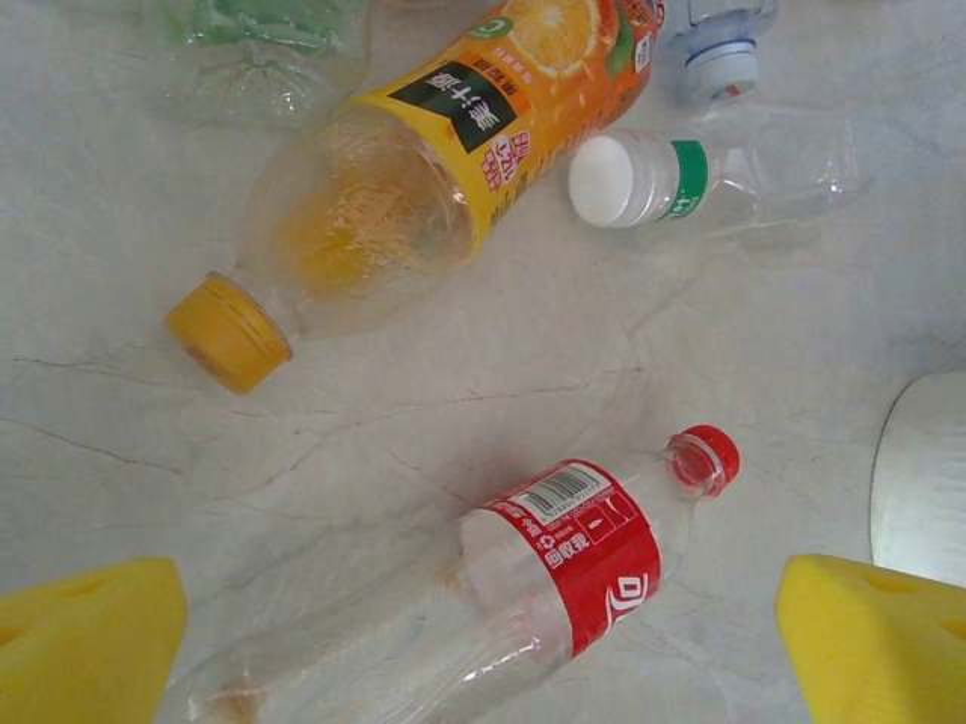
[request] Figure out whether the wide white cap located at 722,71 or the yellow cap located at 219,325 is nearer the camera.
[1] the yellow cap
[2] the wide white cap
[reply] [1]
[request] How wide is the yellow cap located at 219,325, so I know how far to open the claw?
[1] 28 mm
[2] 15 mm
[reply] [1]
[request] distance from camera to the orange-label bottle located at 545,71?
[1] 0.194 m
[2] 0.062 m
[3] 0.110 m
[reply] [1]
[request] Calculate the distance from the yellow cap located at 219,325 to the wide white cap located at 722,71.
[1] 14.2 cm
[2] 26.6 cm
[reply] [2]
